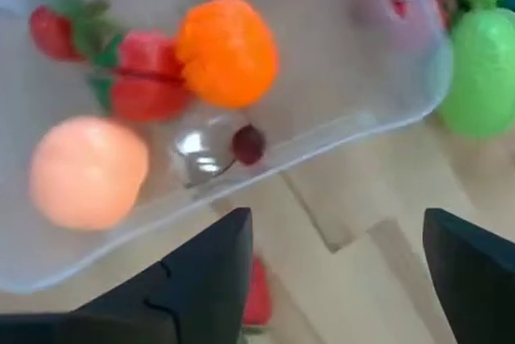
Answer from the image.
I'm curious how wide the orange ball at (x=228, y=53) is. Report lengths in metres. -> Just about 0.045 metres.
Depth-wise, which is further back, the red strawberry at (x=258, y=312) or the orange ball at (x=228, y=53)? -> The red strawberry is deeper.
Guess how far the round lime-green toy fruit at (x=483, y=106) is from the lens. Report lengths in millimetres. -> That's 202 millimetres.
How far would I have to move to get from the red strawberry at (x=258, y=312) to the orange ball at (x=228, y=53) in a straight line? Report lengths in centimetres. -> It comes to 13.0 centimetres.
